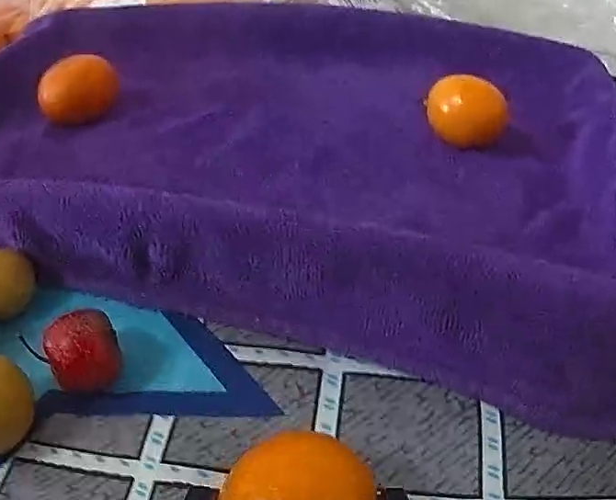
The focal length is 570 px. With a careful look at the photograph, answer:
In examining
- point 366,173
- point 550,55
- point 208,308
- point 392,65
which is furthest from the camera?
point 392,65

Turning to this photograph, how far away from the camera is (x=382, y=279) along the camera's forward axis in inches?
5.47

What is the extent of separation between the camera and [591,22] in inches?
13.30

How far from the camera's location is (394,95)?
0.276 meters

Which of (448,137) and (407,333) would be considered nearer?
(407,333)

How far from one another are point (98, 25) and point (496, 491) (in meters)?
0.341

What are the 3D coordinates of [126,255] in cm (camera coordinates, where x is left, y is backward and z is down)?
(5.3, -16.0, 0.1)

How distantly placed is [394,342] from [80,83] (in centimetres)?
20.1

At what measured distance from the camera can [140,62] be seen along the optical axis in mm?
319

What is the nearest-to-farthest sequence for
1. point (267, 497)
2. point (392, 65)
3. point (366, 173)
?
point (267, 497) < point (366, 173) < point (392, 65)

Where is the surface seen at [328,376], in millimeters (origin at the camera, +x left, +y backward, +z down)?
(-6, -148, 34)

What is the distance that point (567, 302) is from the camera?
123 mm

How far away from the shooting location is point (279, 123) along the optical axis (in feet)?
0.827

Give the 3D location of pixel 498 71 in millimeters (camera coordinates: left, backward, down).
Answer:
(-99, -278, -98)

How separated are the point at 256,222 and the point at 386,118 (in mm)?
134

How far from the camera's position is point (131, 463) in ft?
0.420

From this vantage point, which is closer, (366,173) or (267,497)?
(267,497)

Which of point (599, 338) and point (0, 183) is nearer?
point (599, 338)

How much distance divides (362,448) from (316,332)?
0.116ft

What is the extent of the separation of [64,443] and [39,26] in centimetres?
29.8

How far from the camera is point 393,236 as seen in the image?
0.137 meters

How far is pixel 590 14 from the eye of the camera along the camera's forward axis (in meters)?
0.337

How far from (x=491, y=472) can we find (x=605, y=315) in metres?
0.047
